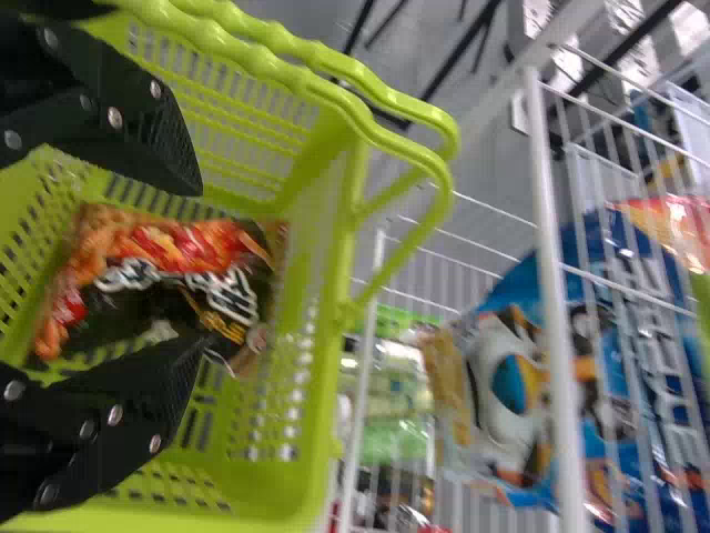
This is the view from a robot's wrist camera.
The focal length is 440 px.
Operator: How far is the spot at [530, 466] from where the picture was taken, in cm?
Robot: 36.9 centimetres
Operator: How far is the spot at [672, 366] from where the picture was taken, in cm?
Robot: 32.4 centimetres
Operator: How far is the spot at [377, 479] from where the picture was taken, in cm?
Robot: 65.7 centimetres
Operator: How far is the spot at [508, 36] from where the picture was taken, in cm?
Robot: 227.3 centimetres
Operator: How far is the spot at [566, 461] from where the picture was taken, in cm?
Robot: 20.0 centimetres
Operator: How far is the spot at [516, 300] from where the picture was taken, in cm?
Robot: 43.2 centimetres
